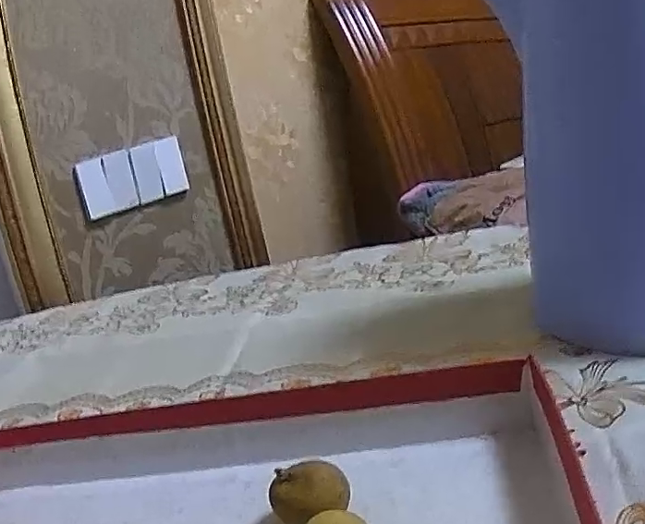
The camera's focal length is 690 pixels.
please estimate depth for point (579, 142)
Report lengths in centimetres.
35 centimetres
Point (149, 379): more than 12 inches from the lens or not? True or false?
true
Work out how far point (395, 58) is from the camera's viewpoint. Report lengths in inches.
50 inches
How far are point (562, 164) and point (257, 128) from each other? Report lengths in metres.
0.92 metres
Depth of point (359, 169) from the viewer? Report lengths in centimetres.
132 centimetres
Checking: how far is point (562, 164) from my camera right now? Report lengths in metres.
0.36 metres
